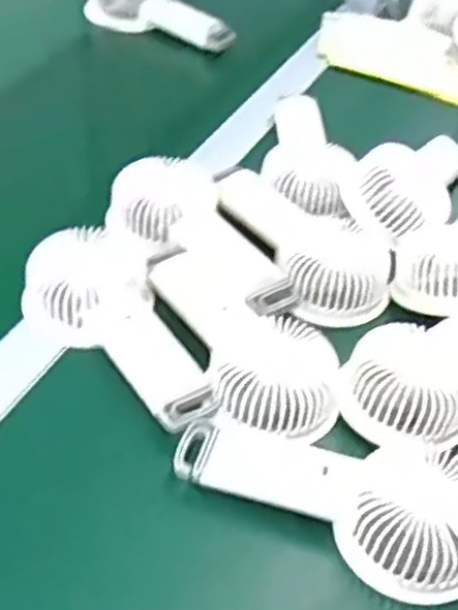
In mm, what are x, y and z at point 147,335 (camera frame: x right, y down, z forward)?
(-53, 21, 500)

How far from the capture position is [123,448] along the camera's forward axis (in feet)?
1.804

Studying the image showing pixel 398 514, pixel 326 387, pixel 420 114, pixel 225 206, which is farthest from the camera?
pixel 420 114

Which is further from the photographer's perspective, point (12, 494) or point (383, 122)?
point (383, 122)

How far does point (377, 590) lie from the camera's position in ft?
1.335

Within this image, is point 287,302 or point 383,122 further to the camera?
point 383,122

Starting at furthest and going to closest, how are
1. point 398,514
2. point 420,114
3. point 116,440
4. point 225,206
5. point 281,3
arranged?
1. point 281,3
2. point 420,114
3. point 225,206
4. point 116,440
5. point 398,514

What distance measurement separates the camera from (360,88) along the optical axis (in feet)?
2.749

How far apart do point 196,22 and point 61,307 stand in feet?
1.529

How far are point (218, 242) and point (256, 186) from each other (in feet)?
0.270

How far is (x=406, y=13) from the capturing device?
0.948 m

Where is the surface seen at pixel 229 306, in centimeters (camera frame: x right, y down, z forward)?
(0.0, 0.1, 51.8)

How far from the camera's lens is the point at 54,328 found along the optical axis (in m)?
0.512

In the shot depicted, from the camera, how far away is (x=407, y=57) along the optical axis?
87.7cm

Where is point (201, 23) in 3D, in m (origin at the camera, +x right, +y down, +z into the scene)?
(-0.030, -0.304, 0.857)

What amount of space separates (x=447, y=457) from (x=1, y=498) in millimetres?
292

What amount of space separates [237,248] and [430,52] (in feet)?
1.440

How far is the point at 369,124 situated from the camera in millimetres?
828

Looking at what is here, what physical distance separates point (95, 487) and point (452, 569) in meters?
0.258

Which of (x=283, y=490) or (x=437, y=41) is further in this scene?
(x=437, y=41)

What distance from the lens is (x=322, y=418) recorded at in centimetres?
48.3

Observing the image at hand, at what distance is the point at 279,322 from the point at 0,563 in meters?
0.242

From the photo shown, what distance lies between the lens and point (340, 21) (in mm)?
922
